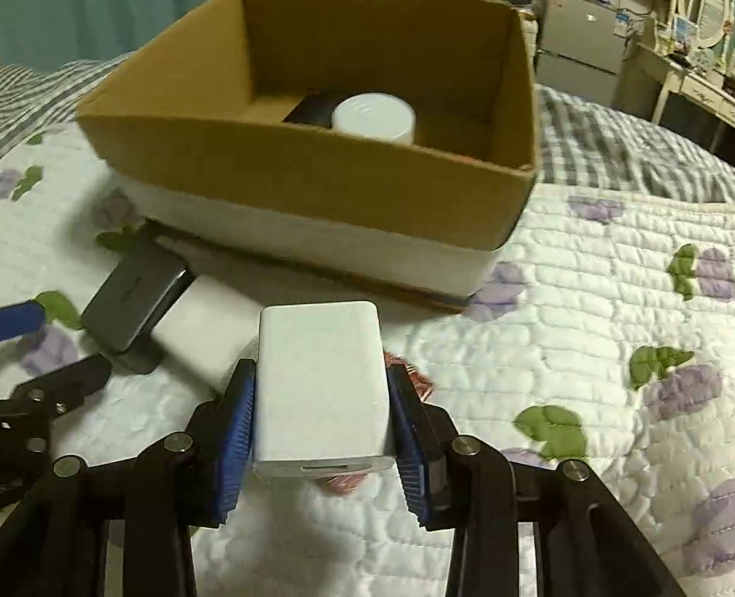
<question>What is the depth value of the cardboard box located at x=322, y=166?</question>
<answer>Seen from the camera, the cardboard box located at x=322, y=166 lies at a depth of 13.1 cm.</answer>
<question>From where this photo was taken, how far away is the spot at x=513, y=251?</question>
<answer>The z-distance from the camera to the spot at x=513, y=251 is 22.3 cm.</answer>
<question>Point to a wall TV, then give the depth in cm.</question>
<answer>No wall TV in view, so I can't say.</answer>
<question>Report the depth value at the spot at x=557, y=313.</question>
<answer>From the lens, the spot at x=557, y=313 is about 19.8 cm away.</answer>
